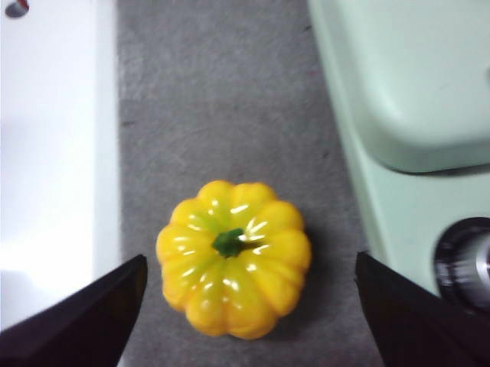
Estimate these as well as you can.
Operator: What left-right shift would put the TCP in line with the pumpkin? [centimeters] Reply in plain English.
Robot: 0.9 centimeters left, more or less.
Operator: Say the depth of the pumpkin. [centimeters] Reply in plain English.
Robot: Looks like 16.3 centimeters.
